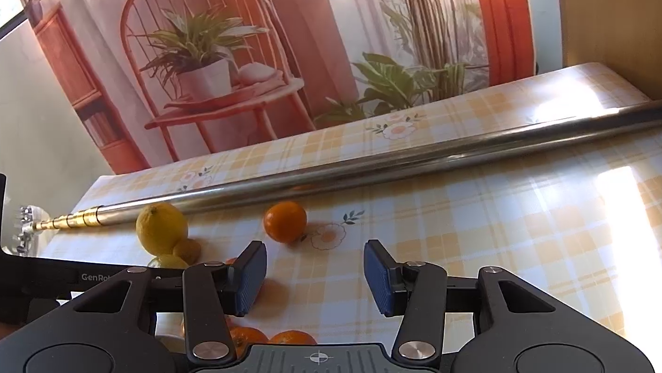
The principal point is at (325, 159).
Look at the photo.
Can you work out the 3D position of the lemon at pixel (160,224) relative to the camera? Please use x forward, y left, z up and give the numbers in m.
(0.318, 0.151, -0.057)

